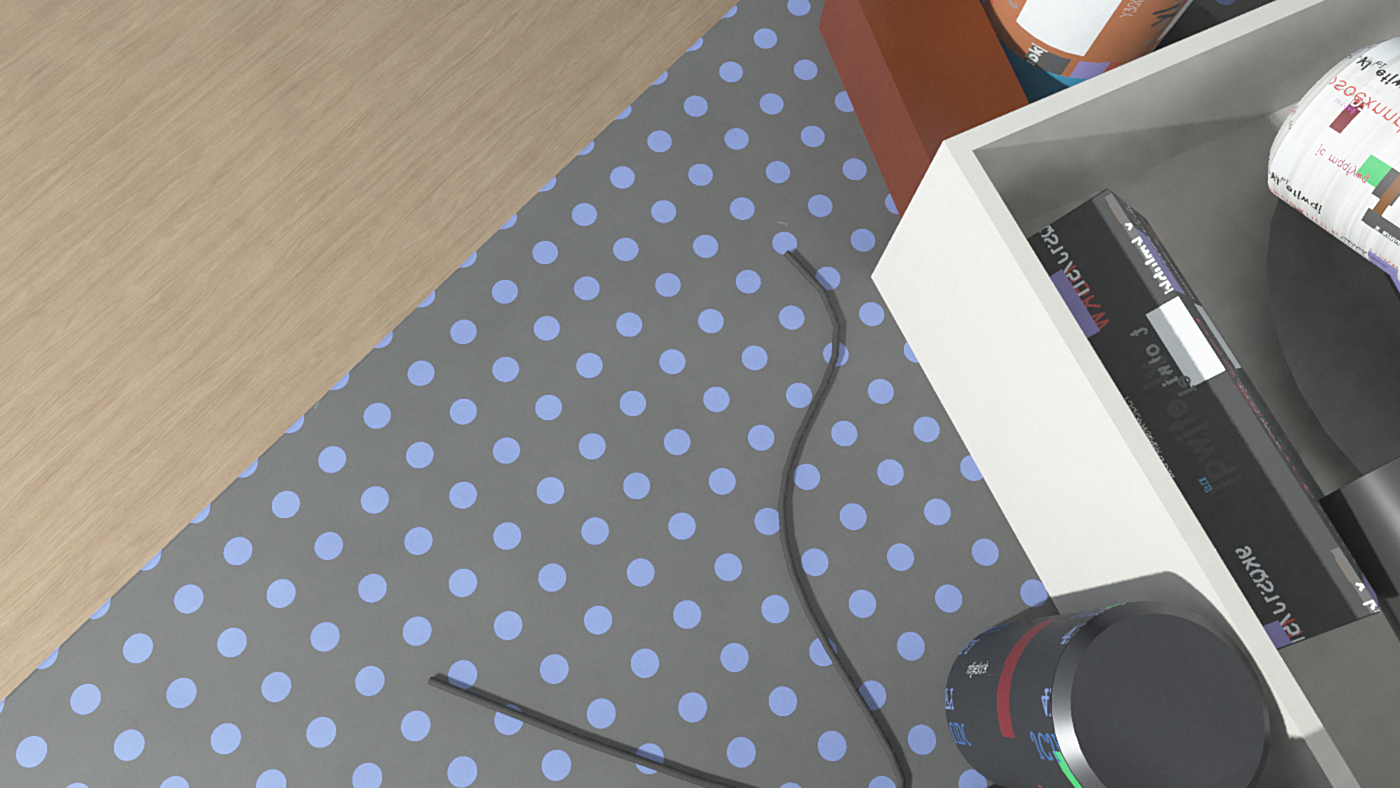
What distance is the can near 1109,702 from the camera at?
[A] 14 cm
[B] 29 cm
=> [B] 29 cm
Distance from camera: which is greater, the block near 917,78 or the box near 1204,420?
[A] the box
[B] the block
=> [B] the block
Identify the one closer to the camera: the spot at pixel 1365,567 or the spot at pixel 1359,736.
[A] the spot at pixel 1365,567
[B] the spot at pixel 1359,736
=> [A] the spot at pixel 1365,567
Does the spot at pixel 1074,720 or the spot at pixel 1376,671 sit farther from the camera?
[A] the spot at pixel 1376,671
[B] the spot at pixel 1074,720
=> [A] the spot at pixel 1376,671
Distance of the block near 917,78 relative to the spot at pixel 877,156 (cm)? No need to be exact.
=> 5 cm
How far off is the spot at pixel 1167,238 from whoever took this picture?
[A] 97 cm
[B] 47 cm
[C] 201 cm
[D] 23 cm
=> [B] 47 cm
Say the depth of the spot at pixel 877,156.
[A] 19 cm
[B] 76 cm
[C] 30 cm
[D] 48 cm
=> [D] 48 cm
